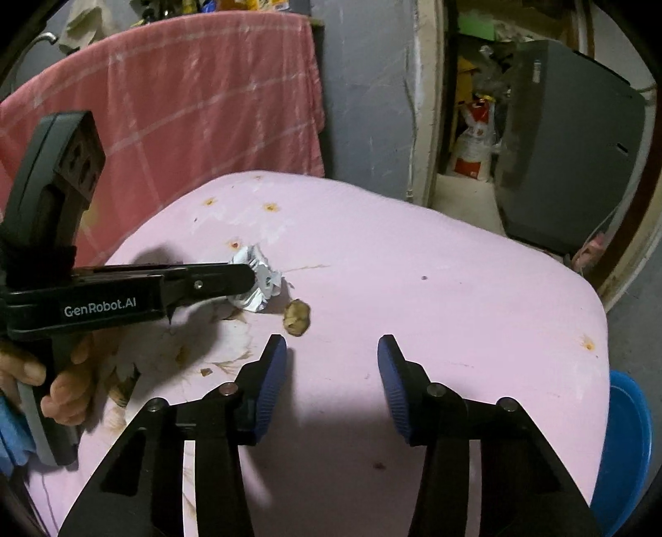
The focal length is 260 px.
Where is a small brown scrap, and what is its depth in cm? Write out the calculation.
Location: (297, 317)
Edges: (284, 317), (310, 317)
Apparent span = 310 − 284 = 26 px
True span ≈ 1.5 cm
Depth = focal length × true span / apparent span = 260 × 1.5 / 26 = 15.0 cm
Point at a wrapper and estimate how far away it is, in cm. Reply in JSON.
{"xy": [265, 285], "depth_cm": 14.8}
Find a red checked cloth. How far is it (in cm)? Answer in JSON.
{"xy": [186, 103], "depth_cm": 23.1}
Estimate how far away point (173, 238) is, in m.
0.197
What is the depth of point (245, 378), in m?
0.083
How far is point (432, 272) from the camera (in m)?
0.156
